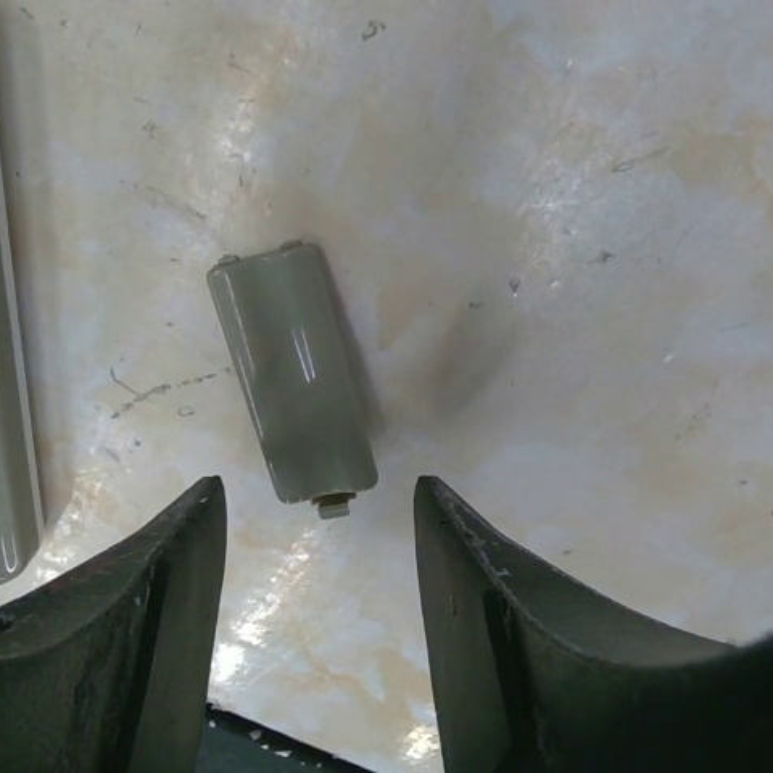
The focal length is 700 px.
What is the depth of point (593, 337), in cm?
14.5
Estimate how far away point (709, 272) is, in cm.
13.6
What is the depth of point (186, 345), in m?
0.154
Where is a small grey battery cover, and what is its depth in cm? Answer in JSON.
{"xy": [274, 297], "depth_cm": 14.2}
